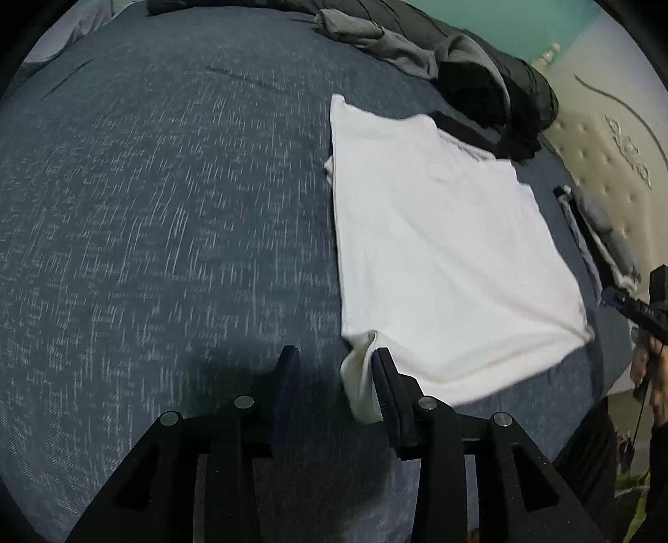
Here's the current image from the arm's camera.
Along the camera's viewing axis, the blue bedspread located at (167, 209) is 6 inches out.
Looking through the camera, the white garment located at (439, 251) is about 8 inches away.
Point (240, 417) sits 3 inches from the camera.
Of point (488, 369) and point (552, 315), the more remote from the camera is point (552, 315).
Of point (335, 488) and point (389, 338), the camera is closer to point (335, 488).
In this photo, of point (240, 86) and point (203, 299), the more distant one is point (240, 86).
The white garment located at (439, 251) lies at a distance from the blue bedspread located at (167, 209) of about 9 inches.
